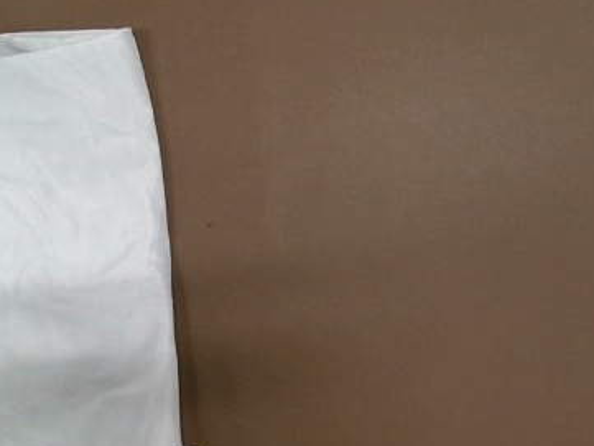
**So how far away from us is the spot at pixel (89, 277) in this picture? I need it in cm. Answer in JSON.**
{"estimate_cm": 62.0}

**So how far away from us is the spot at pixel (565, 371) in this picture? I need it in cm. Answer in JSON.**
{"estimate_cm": 59.6}

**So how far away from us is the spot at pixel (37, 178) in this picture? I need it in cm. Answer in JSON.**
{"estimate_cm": 61.6}

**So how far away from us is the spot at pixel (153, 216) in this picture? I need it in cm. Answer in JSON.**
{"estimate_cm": 61.0}

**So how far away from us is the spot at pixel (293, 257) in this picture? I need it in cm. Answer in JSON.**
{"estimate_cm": 61.0}

